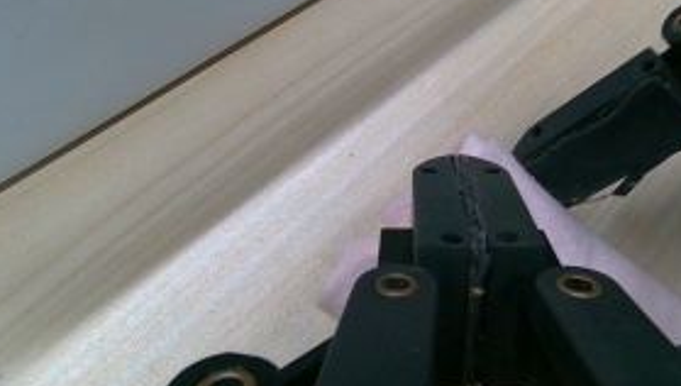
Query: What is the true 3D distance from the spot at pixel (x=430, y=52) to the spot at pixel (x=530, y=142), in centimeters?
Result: 6.4
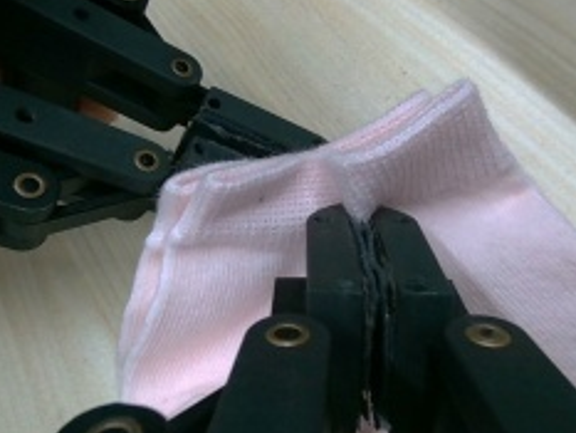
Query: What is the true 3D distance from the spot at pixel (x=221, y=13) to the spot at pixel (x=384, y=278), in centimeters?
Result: 14.2
